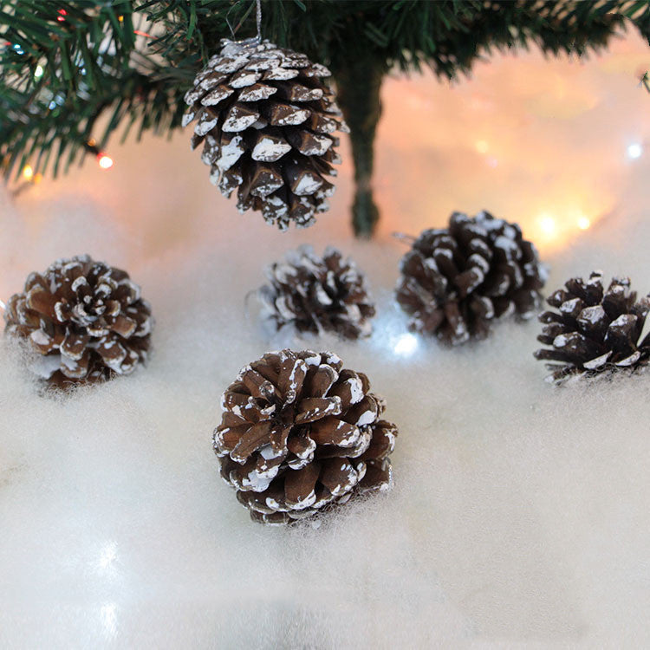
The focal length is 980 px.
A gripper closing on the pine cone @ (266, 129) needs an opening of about 4 centimetres.
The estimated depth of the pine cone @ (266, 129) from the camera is 30 centimetres.
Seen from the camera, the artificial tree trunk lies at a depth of 40 centimetres.
